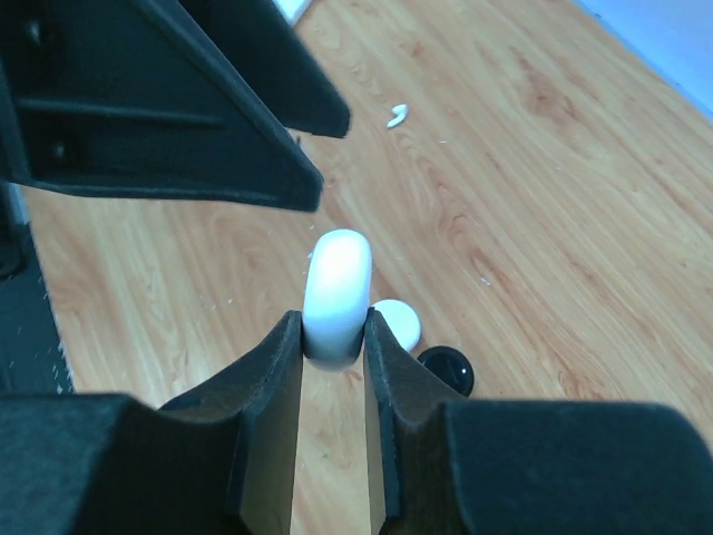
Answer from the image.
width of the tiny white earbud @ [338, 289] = 2.0 cm.
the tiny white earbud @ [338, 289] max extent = 4.5 cm.
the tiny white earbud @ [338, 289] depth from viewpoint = 12.9 cm.
